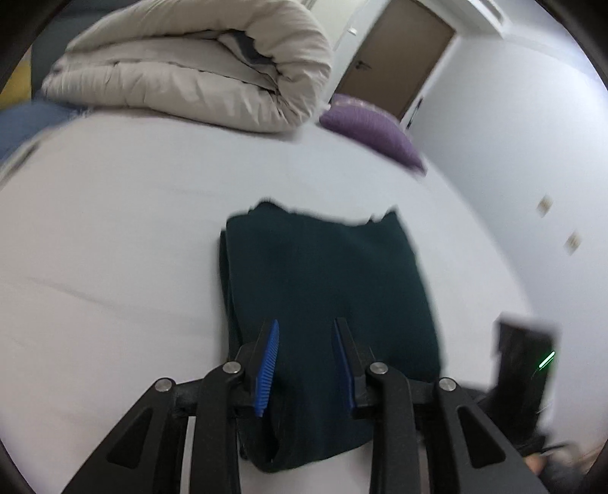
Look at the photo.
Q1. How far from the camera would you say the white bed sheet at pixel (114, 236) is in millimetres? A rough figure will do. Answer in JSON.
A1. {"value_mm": 170}

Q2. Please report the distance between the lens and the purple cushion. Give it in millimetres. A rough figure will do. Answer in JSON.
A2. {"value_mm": 623}

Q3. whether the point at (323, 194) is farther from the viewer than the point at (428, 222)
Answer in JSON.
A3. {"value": false}

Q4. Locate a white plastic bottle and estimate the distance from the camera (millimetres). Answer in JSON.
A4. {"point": null, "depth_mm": null}

